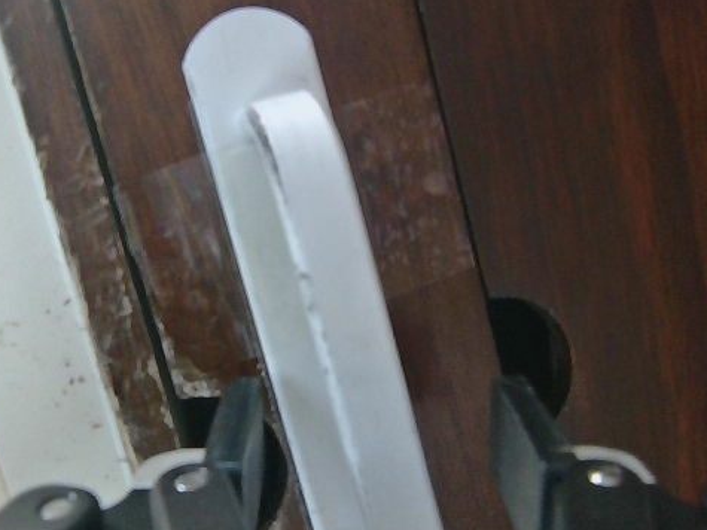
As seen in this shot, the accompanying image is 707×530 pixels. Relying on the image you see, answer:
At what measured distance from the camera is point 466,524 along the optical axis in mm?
182

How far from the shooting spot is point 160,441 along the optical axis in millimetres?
159

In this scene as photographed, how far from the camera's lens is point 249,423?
0.401 ft

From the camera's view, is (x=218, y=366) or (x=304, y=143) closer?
(x=304, y=143)

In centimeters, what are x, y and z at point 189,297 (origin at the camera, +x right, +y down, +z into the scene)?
(-3.7, 0.7, 15.7)

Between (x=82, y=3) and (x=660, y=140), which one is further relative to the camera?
(x=660, y=140)

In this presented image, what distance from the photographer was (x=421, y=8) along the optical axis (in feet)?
0.54

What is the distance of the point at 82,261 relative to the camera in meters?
0.15

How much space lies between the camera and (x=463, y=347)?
0.576 ft

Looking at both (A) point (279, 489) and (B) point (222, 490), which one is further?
(A) point (279, 489)

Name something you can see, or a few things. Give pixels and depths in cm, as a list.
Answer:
- handle [299,219]: 12.9 cm

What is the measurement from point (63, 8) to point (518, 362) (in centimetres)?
13.6

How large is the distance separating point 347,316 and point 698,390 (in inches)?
4.54

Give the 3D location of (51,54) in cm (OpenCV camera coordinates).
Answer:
(-6.5, -4.5, 14.5)

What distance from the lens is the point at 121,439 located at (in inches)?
6.40

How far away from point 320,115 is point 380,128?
0.04 meters

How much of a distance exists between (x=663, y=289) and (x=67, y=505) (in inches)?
6.09

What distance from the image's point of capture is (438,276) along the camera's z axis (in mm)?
172
